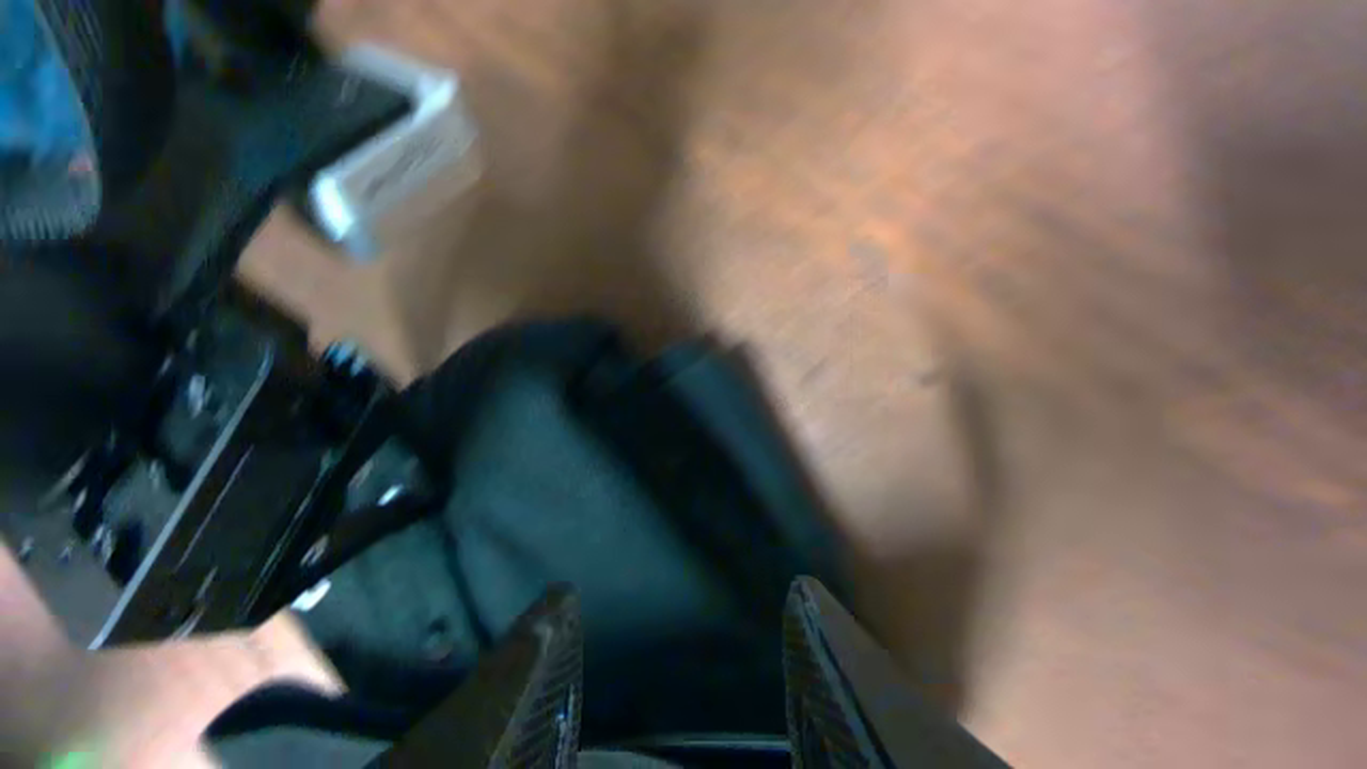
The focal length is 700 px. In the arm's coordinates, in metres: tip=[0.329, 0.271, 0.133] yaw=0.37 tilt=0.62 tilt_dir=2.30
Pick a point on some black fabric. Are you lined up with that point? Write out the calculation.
Black fabric: pixel (614, 500)
Going straight down, the gripper lands at: (775, 552)
Offset right in the picture ≈ -0.044 m
Offset up in the picture ≈ 0.016 m
Picture right, in the arm's axes = (cos(yaw), sin(yaw)) = (cos(0.37), sin(0.37)) = (0.932, 0.362)
Picture up, in the arm's axes = (-sin(yaw), cos(yaw)) = (-0.362, 0.932)
Move = offset right × picture right + offset up × picture up = -0.044 × (0.932, 0.362) + 0.016 × (-0.362, 0.932) = (-0.047, -0.001) m
New position = tip + move = (0.329, 0.271) + (-0.047, -0.001) = (0.282, 0.270) m
Distance to move = √((-0.047)² + (-0.001)²) = 0.047 m
Lined up (within 0.02 m)? 0.047 ≥ 0.02, so no
